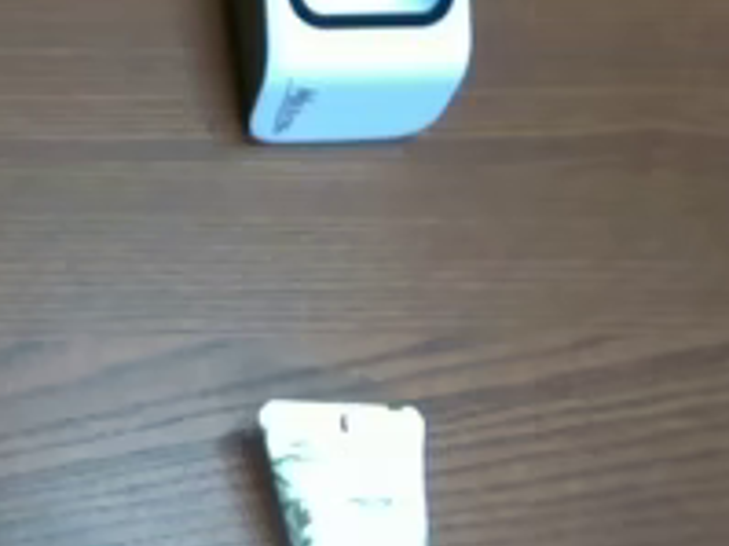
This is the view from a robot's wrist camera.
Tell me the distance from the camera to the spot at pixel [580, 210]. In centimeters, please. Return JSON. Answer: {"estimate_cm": 59}
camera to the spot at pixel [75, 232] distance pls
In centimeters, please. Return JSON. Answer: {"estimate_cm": 50}
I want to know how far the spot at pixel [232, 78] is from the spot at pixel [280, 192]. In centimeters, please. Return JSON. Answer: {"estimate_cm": 6}
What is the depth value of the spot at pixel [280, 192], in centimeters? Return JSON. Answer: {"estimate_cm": 54}
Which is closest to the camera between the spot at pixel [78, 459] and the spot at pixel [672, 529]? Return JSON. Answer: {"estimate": "spot at pixel [78, 459]"}
